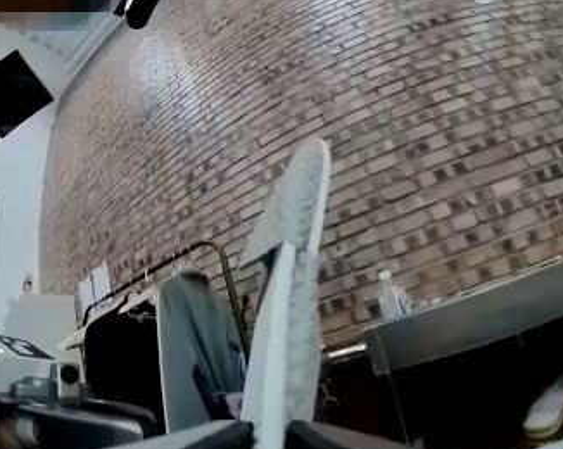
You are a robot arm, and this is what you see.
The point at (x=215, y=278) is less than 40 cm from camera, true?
No.
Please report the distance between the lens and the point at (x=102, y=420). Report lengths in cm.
About 10.9 cm from the camera.
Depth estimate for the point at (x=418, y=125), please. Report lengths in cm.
Approximately 94.7 cm.
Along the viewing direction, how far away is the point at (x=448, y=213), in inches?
It's about 32.2 in away.
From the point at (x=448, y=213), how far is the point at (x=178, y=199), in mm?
Approximately 1220 mm.
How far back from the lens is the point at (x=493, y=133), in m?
It's about 0.825 m away.
